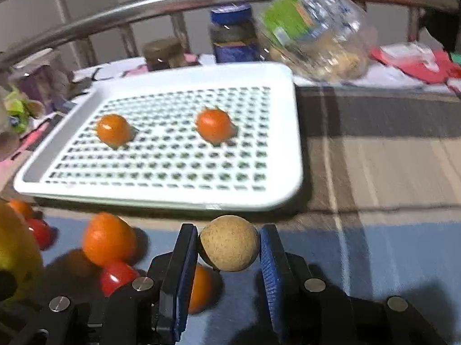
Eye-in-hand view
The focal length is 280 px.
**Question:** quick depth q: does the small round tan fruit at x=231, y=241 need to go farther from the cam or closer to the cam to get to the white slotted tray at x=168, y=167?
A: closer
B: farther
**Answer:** B

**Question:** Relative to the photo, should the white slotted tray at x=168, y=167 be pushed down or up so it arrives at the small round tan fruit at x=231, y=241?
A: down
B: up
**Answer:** A

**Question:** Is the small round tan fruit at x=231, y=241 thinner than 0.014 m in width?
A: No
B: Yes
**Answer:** A

